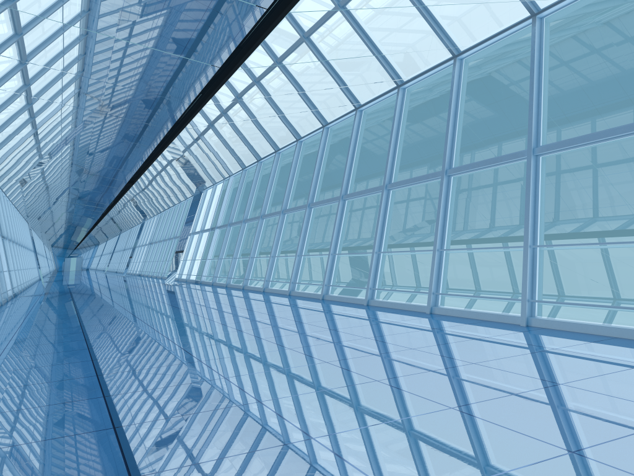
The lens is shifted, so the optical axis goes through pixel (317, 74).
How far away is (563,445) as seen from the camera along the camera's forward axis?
108 inches

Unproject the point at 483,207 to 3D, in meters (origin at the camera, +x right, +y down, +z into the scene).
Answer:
(14.67, 11.77, 46.26)

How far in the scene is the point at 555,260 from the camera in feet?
157

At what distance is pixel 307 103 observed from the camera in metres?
11.3

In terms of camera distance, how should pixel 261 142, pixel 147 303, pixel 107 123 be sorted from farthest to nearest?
pixel 261 142, pixel 147 303, pixel 107 123

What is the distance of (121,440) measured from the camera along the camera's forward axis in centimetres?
320

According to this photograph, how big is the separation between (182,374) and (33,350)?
3.18 metres

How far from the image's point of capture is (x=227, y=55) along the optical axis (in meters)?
6.98

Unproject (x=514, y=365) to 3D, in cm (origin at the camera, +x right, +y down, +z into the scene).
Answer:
(171, 253, 456)

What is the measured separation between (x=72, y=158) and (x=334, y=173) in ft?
80.8

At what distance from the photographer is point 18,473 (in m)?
2.78

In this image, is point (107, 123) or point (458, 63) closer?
point (458, 63)

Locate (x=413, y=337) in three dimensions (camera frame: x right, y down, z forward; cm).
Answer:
(114, 312, 622)

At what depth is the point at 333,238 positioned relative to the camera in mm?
12228

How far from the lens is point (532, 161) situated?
745cm

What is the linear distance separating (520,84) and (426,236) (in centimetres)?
2085

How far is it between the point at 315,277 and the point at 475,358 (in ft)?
96.4

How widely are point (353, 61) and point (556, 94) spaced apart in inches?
2034

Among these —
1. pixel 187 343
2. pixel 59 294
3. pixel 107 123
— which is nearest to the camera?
pixel 187 343

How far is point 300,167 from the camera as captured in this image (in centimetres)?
3730

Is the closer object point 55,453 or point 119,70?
point 55,453

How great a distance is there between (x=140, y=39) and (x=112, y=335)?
4.53m

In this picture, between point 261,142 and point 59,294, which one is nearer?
point 261,142
